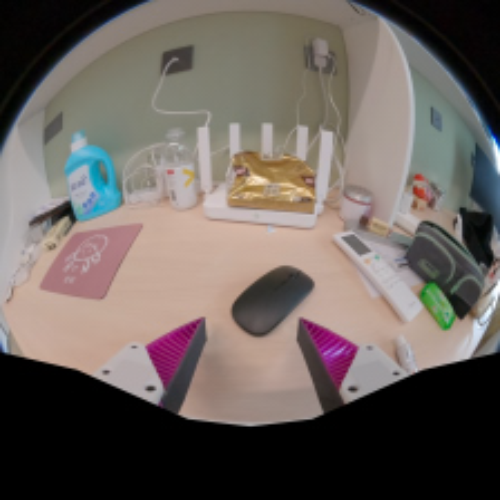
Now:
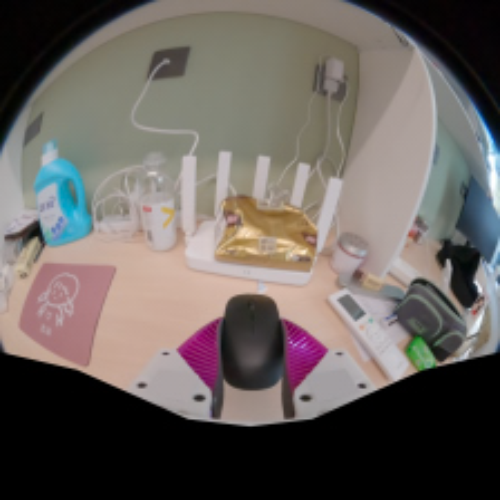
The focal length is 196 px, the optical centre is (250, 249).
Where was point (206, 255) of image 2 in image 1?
[220, 203]
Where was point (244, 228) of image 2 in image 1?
[251, 177]
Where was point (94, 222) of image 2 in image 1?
[125, 194]
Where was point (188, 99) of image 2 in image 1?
[199, 86]
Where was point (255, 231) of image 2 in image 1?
[261, 179]
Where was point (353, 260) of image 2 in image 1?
[358, 206]
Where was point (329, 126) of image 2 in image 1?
[325, 96]
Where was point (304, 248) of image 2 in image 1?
[305, 190]
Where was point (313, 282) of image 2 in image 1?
[320, 227]
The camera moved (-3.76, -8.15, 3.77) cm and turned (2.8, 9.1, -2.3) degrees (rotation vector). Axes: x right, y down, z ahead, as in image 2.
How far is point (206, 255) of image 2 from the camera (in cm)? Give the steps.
In image 1: (220, 203)
Lens distortion: small
Corrected for the turn = (220, 203) rotated by (-2.8, -9.1, 2.3) degrees = (189, 210)
Disparity in y = 210 − 255 = -45 px
Pixels from centre = 210 − 249 = -39 px
Depth = (focal length × move down − pixels from centre × move ahead) / disparity = (196 × (-8.15) − (-39) × 3.77) / (-45) = (-1597.4 − (-147.03)) / (-45) = -1450.37 / (-45) = 32.2 cm
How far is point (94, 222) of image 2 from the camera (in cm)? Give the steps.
In image 1: (125, 194)
Lens distortion: too large to triangulate
Depth by eye ≈ 36.1 cm
